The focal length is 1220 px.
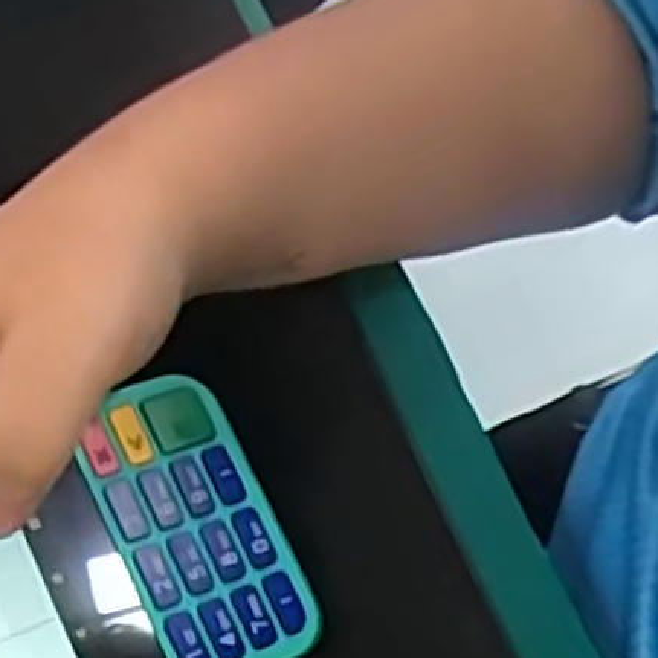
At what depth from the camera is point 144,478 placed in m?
0.266

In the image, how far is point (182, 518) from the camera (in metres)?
0.266

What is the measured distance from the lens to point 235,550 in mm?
267

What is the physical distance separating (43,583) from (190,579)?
32 mm

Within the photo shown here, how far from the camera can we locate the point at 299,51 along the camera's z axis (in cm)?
32.2

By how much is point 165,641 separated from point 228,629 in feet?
0.047

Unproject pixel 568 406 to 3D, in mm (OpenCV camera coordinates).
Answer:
(101, 34, 532)

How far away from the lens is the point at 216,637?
0.255 metres

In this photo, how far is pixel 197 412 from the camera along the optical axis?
0.280 meters

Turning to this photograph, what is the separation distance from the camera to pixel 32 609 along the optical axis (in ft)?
0.801

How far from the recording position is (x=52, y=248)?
236mm

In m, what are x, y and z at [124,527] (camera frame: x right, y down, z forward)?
(-0.044, 0.043, 0.259)

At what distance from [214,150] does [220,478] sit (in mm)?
76

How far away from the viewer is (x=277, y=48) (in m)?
0.324

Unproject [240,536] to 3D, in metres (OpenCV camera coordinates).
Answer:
(-0.020, 0.046, 0.270)
